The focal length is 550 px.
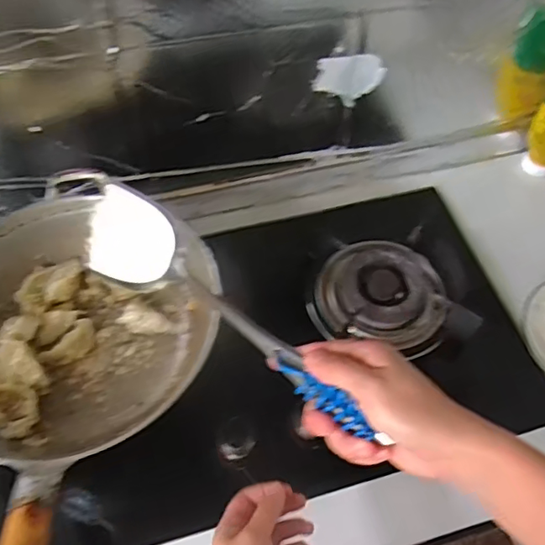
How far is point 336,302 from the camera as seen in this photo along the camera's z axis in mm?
752

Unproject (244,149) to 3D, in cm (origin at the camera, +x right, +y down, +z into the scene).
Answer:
(-4.1, -18.3, 82.2)

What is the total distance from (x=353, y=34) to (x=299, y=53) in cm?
7.4

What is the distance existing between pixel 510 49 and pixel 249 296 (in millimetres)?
544

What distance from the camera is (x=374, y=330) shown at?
2.338 feet

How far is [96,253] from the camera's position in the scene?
0.530 metres

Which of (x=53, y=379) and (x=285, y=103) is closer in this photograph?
(x=53, y=379)

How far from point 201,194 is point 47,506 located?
0.494 metres

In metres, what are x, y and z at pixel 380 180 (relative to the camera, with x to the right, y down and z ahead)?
(0.183, -0.155, 0.921)

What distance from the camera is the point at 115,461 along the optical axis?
72.1cm

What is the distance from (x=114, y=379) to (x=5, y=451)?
12.9cm

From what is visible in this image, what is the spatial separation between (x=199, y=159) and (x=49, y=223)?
23.4cm

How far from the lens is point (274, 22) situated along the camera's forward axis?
66.0 centimetres

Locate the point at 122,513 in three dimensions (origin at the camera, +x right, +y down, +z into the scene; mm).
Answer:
(-197, 316, 722)

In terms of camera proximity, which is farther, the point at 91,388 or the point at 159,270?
the point at 91,388

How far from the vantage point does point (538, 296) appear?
740mm

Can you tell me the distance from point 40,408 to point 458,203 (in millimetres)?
653

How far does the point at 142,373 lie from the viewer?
629 mm

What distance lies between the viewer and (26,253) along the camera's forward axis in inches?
26.58

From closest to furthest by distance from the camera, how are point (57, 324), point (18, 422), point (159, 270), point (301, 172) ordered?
point (159, 270) → point (18, 422) → point (57, 324) → point (301, 172)

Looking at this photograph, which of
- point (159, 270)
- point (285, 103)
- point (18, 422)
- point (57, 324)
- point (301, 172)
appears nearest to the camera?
point (159, 270)

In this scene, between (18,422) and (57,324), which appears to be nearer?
(18,422)

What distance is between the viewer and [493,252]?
80.8cm
